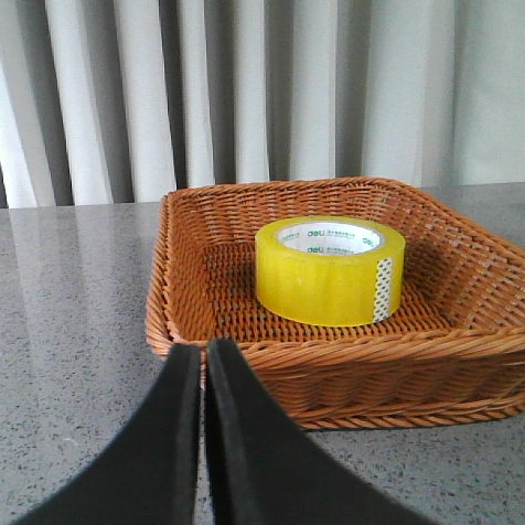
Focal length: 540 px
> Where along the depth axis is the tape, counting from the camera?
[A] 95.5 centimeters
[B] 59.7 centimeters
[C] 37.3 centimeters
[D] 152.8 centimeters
C
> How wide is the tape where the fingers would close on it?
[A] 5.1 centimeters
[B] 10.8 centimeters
B
